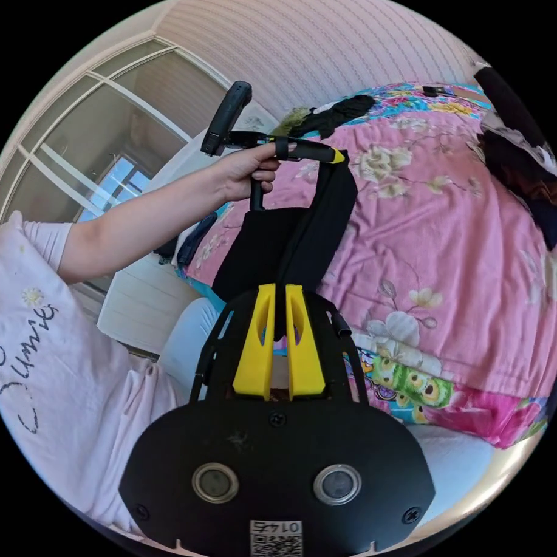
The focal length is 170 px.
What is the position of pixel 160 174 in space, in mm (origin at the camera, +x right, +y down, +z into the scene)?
(-855, -765, 924)

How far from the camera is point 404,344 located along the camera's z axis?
5.96 inches

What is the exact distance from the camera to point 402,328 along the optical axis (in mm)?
157

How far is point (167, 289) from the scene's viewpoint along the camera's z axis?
118.2cm

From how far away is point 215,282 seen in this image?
0.48 metres

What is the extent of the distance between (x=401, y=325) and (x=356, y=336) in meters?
0.06

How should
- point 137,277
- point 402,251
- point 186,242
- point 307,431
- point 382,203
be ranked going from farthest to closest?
point 137,277 → point 186,242 → point 382,203 → point 402,251 → point 307,431

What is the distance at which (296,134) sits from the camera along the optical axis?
76.2 cm

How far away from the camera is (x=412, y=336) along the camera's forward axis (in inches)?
5.73

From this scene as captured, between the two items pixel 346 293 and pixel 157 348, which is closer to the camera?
pixel 346 293

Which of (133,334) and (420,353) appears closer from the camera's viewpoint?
(420,353)

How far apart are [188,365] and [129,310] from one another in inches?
46.81

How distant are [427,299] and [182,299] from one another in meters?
1.51

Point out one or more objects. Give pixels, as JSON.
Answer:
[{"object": "matching white sticker", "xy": [276, 541]}, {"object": "glass door", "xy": [107, 152]}, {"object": "pink floral quilt", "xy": [448, 243]}]

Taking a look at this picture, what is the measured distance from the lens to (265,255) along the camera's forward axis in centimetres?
37.1

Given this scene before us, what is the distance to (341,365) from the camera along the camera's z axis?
63 mm

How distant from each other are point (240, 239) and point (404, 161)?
0.46 metres

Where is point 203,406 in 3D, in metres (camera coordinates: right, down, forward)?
(-0.026, 0.043, 0.044)
